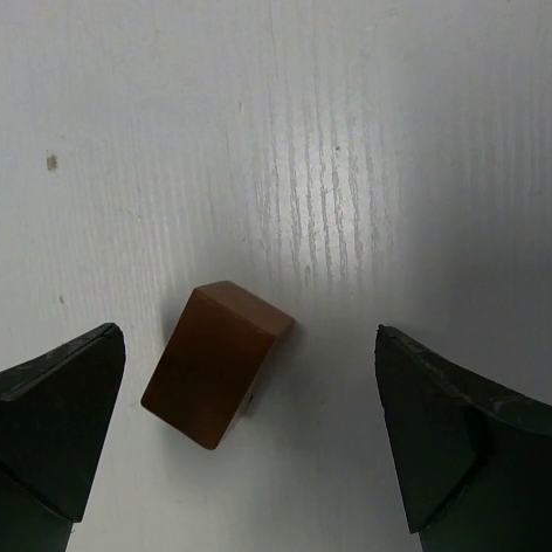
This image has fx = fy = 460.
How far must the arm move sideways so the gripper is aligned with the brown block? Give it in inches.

0.2 inches to the left, roughly.

